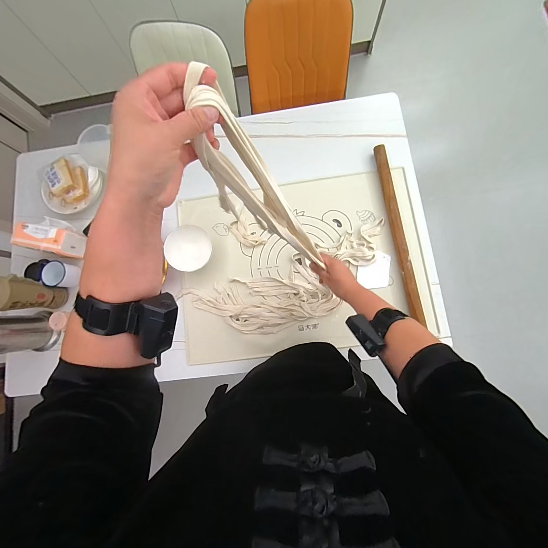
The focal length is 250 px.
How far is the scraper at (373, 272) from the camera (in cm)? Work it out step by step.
Edge pixels: (377, 251), (377, 289)
Physical size: about 10.5 cm
Apparent size = 289 - 251 = 38 px
Depth = focal length * physical size / apparent size = 250 * 10.5 / 38 = 69.1 cm
